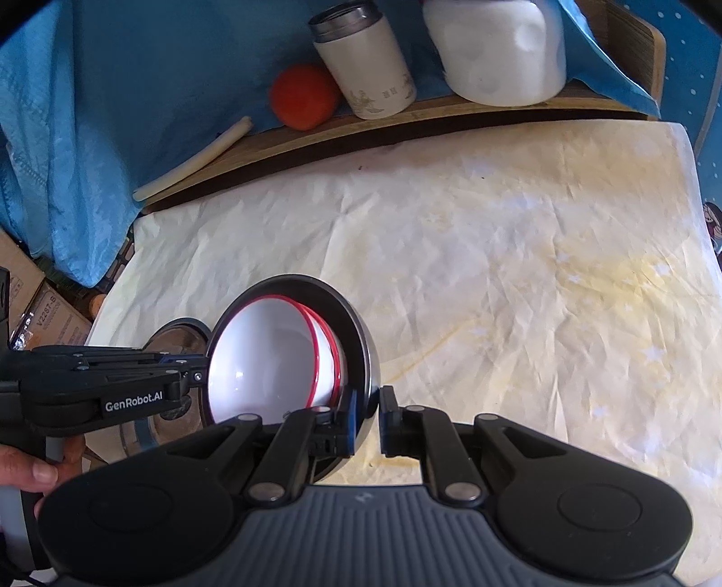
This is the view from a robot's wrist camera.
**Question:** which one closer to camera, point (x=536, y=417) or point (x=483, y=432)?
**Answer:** point (x=483, y=432)

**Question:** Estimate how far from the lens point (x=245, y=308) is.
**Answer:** 173 mm

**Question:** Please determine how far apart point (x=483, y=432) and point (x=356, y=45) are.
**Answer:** 269 mm

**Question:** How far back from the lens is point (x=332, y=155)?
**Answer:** 347 mm

